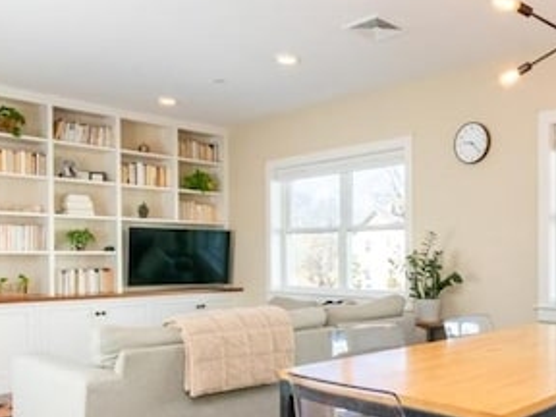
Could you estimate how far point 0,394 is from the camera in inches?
216

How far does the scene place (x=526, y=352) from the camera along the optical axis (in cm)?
228

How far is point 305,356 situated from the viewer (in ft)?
11.4

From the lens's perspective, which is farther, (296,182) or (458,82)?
(296,182)

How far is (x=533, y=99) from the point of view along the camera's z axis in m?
4.09

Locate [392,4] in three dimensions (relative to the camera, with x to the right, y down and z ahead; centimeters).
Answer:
(69, -119, 355)

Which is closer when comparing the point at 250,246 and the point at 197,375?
the point at 197,375

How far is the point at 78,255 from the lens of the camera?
653 centimetres

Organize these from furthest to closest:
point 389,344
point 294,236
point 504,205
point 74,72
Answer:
point 294,236 > point 74,72 > point 504,205 > point 389,344

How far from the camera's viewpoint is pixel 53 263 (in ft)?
20.3

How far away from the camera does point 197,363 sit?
3047mm

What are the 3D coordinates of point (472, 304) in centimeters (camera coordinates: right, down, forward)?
(151, 74, 443)

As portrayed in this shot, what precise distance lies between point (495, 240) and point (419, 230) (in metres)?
0.75

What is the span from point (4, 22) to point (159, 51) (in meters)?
0.92

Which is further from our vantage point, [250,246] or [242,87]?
[250,246]

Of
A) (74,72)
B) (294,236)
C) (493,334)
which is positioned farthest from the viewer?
(294,236)

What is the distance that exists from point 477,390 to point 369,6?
102 inches

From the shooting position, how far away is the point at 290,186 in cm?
653

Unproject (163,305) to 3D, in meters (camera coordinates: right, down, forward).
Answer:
(-1.12, 1.02, 6.47)

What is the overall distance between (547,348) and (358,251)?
3.36 meters

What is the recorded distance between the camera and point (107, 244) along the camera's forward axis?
6.65m

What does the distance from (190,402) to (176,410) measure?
0.07 metres

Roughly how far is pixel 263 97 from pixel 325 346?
2.99 metres
